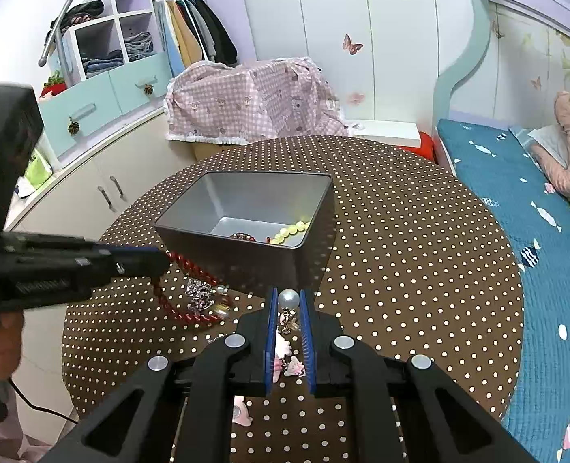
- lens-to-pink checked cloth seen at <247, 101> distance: 872 millimetres
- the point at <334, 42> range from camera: 1154 millimetres
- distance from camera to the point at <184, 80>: 1012 millimetres
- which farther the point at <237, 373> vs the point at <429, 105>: The point at <429, 105>
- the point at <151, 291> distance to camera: 236 millimetres
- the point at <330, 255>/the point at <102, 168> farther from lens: The point at <102, 168>
